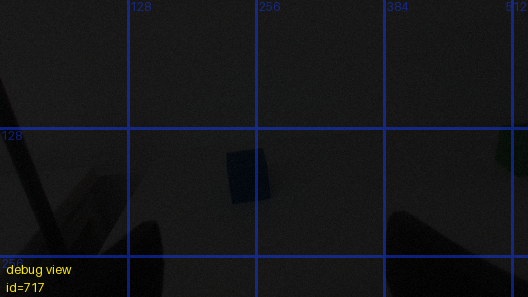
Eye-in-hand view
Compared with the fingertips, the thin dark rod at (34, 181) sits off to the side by 0.266 m to the left.
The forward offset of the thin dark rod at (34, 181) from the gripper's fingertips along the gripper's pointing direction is 0.287 m.
